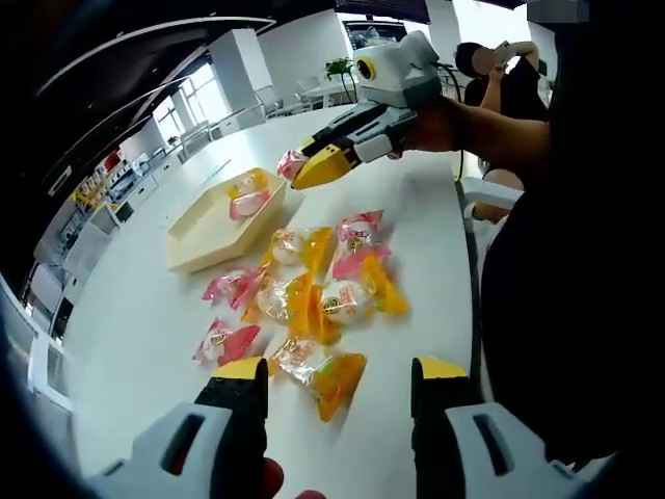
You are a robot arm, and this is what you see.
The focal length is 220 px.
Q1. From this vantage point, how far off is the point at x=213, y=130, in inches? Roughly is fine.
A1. 84 in

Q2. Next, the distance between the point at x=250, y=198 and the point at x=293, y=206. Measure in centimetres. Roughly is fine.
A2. 6 cm

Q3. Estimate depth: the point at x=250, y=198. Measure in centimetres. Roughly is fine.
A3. 27 cm

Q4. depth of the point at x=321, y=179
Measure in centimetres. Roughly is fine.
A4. 19 cm

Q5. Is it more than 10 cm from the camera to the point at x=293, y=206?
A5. Yes

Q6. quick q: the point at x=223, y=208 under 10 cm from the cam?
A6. No

